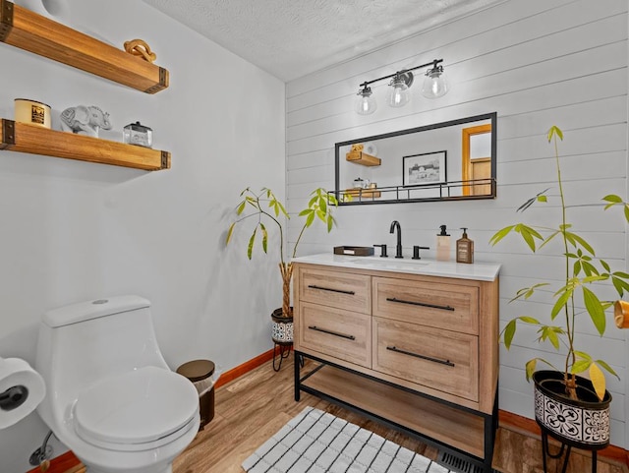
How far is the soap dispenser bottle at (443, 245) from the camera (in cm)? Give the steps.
Endpoints: (443, 224), (443, 260)
Actual size ≈ 23.1 cm
Size in pixels = 260 - 224 = 36 px
Focal length ≈ 310 px
Depth = focal length · actual size / size in pixels = 310 · 23.1 / 36 = 198.9 cm
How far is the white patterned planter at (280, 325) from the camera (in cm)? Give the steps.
Endpoints: (281, 307), (282, 344)
Actual size ≈ 29.0 cm
Size in pixels = √((282 - 281)² + (344 - 307)²) = 37 px
Depth = focal length · actual size / size in pixels = 310 · 29.0 / 37 = 243.0 cm
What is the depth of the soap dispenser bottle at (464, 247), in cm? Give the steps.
Endpoints: (465, 227), (465, 263)
Actual size ≈ 21.9 cm
Size in pixels = 263 - 227 = 36 px
Depth = focal length · actual size / size in pixels = 310 · 21.9 / 36 = 188.6 cm
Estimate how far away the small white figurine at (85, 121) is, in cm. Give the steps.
Endpoints: (59, 115), (111, 125)
Actual size ≈ 25.5 cm
Size in pixels = √((111 - 59)² + (125 - 115)²) = 53 px
Depth = focal length · actual size / size in pixels = 310 · 25.5 / 53 = 149.2 cm
